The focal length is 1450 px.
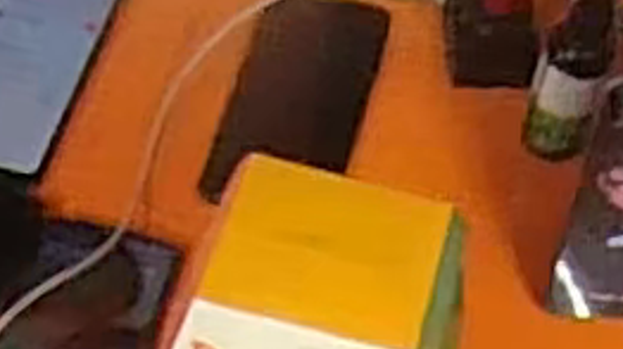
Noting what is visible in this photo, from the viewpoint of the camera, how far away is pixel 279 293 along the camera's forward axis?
0.569 meters

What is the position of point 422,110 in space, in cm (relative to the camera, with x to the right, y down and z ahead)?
(6.4, -3.7, 84.4)

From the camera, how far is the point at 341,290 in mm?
571

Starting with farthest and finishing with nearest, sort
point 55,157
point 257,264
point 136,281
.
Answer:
point 55,157
point 136,281
point 257,264

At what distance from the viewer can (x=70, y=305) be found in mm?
725

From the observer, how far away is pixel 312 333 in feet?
1.841

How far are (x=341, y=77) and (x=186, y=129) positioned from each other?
98 mm

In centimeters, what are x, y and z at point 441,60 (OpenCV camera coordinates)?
(7.7, -6.7, 86.4)

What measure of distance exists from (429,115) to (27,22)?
24.4 centimetres

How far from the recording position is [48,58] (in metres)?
0.848

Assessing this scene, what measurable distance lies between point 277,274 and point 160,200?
0.237 metres

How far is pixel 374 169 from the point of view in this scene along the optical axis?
32.37 inches

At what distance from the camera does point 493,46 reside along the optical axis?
2.815 ft

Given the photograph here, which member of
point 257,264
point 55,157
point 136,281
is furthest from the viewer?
point 55,157

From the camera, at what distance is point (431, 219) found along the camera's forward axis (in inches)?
23.58

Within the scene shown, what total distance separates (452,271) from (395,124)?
0.237 metres

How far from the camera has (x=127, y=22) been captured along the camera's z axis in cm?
87.2

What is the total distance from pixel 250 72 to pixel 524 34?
0.531 feet

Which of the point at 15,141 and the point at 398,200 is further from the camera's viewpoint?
the point at 15,141

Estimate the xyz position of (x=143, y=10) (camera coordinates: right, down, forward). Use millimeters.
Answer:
(-101, -99, 878)

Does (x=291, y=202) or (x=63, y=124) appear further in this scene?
(x=63, y=124)

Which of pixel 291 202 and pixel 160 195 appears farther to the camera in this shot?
pixel 160 195
